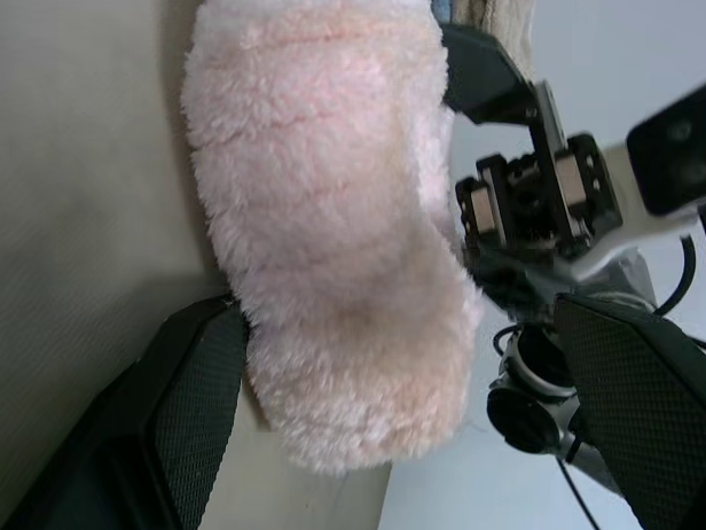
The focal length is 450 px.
Where in the image do you see any towel, and how far from the camera (in centimeters)?
[342, 257], 9 centimetres
The spot at [492, 80] is further than the spot at [28, 358] by how much? A rough figure will do. Reply in plain English.
Roughly 11 centimetres farther from the camera.
